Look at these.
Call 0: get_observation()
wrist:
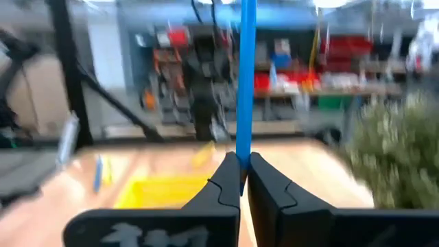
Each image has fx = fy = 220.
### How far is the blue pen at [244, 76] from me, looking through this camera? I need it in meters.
approx. 0.09 meters

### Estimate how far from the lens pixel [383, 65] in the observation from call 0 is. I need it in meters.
approx. 3.64 meters

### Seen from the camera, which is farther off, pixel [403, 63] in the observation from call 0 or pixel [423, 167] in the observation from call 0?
pixel [403, 63] in the observation from call 0

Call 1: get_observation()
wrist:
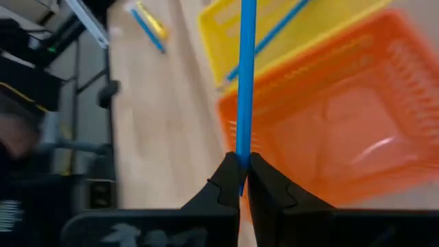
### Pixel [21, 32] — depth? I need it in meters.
approx. 0.53 meters

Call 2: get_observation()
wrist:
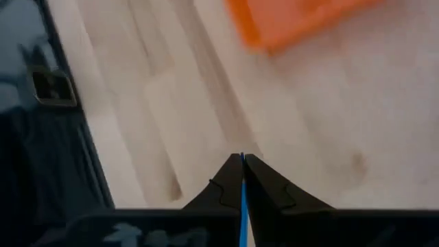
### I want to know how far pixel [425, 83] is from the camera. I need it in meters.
approx. 0.17 meters

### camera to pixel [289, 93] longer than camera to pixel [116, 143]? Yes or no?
no

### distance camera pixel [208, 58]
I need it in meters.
approx. 0.22 meters

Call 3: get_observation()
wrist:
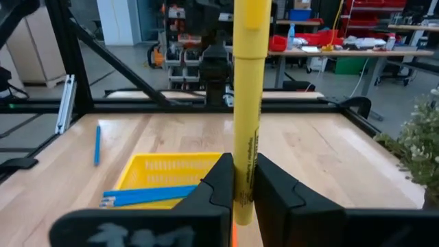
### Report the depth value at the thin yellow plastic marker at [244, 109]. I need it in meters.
approx. 0.08 meters

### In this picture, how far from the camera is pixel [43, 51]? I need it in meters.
approx. 3.15 meters

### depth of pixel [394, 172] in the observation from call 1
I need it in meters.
approx. 0.17 meters

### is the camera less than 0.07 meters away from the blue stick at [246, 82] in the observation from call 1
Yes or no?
no

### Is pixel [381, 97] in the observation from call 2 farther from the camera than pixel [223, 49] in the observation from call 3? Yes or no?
no

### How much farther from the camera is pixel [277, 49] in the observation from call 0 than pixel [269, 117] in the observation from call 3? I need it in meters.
3.37 meters

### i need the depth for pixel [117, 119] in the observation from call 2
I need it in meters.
approx. 0.25 meters

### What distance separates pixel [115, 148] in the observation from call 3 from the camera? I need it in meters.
approx. 0.45 meters

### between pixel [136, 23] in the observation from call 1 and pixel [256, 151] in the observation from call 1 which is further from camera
pixel [136, 23] in the observation from call 1

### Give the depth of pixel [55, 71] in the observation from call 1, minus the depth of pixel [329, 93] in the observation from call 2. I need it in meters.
2.33 meters

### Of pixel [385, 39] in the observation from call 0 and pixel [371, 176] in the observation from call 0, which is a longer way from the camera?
pixel [385, 39] in the observation from call 0

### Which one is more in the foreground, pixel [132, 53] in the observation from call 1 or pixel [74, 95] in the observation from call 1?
pixel [132, 53] in the observation from call 1

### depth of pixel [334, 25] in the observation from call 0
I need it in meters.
approx. 4.08 meters

